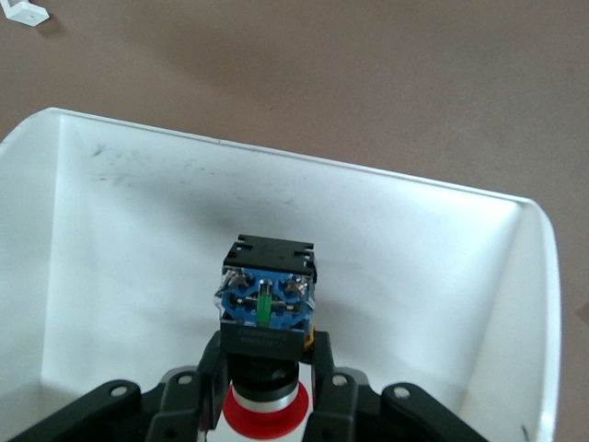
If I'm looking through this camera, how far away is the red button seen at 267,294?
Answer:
13.3 cm.
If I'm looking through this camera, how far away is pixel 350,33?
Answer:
29.8 cm.
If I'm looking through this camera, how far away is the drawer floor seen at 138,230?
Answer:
22.7 cm.
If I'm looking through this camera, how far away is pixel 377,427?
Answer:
10.5 cm.
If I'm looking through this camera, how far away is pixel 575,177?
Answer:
28.1 cm.
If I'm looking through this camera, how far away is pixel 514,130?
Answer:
28.5 cm.
